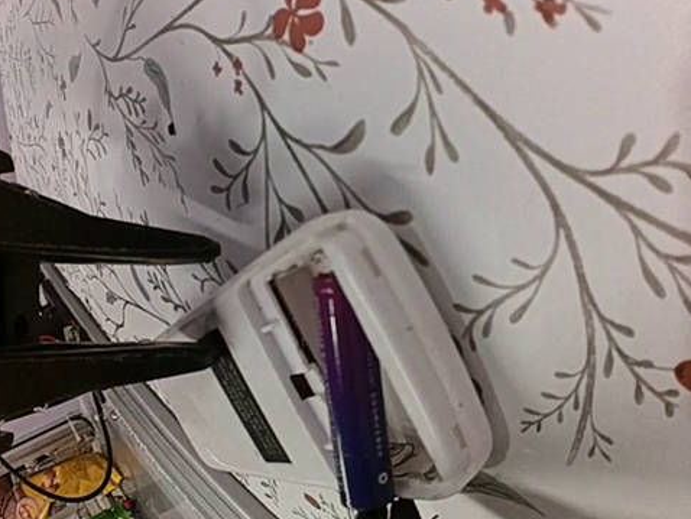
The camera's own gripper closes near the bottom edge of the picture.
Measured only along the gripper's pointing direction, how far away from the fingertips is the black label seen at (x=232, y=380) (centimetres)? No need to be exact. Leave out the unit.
3
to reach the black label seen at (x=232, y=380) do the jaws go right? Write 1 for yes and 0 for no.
0
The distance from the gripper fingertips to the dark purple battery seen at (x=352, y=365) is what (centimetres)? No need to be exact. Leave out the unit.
4
